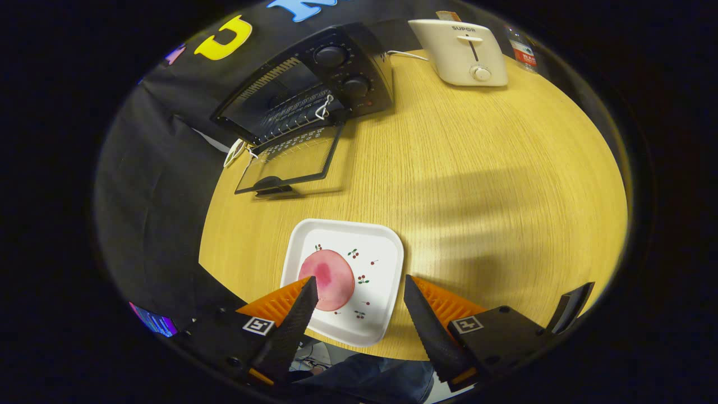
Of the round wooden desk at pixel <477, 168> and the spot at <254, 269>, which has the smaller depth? It looks like the round wooden desk at pixel <477, 168> is nearer.
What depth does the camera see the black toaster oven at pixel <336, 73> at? 17.1 cm or so.
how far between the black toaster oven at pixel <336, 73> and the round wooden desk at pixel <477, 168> Estimated: 21.7 cm.
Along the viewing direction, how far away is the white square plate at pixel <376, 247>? The depth is 19.4 cm.
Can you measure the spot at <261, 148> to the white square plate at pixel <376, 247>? Close to 32.5 cm.
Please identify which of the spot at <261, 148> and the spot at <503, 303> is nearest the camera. It looks like the spot at <503, 303> is nearer.
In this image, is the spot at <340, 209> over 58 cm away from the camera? No
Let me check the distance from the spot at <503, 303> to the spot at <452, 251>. roughly 8.9 cm
